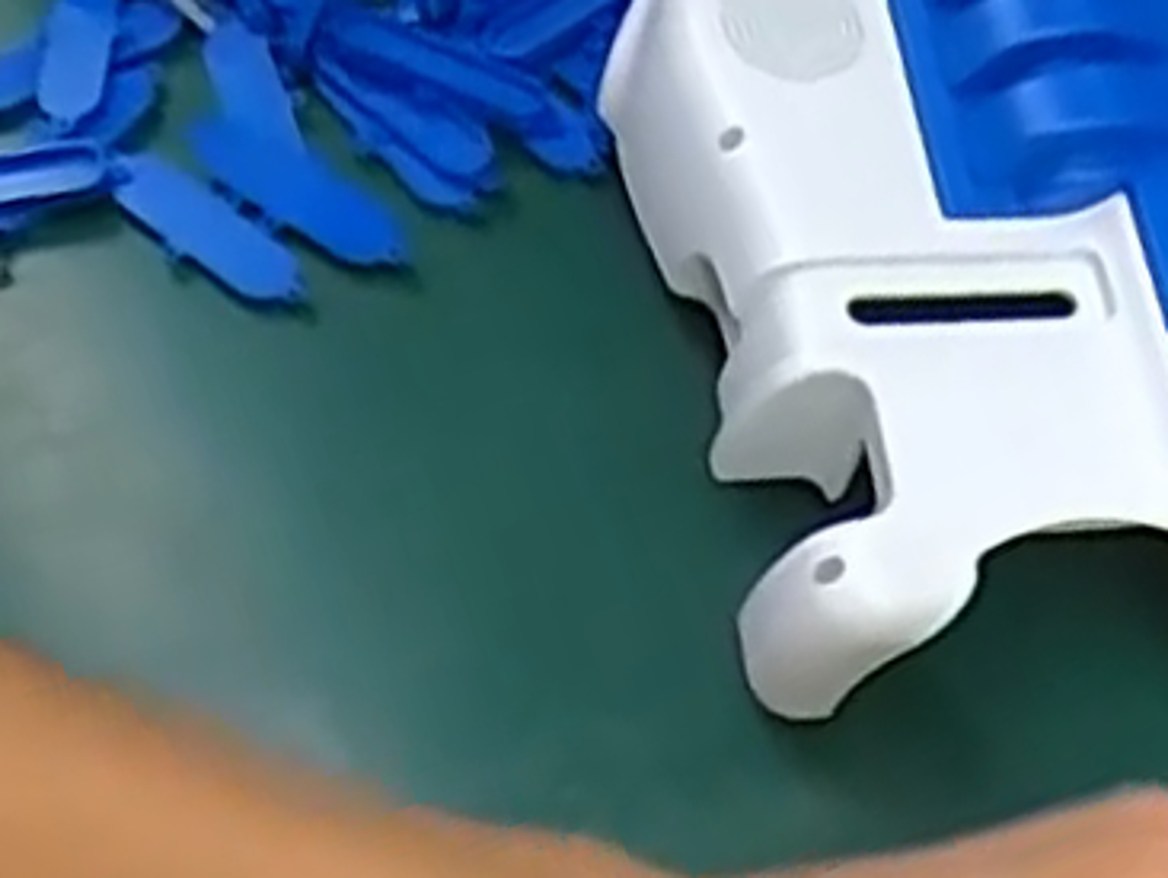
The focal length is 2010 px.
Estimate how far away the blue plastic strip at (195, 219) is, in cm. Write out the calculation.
Endpoints: (113, 163), (301, 298)
Physical size ≈ 5.2 cm
Size in pixels = √((301 - 113)² + (298 - 163)²) = 231 px
Depth = focal length · physical size / size in pixels = 2010 · 5.2 / 231 = 45.2 cm
